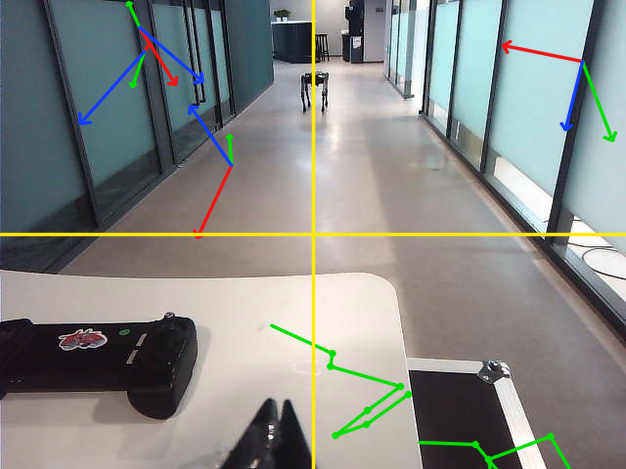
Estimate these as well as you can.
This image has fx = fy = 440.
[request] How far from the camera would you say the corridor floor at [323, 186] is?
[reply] 3.08 m, roughly.
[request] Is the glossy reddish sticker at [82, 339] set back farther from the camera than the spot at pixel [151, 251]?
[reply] no
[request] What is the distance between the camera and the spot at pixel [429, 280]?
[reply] The spot at pixel [429, 280] sits about 1.91 m away.
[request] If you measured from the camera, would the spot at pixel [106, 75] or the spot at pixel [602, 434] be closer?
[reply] It looks like the spot at pixel [602, 434] is nearer.
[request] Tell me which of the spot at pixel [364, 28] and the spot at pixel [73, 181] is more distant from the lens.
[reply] The spot at pixel [364, 28].
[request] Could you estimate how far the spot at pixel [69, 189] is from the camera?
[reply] Maybe 2.16 m.
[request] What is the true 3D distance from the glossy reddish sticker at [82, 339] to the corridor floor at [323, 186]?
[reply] Close to 2.68 m.
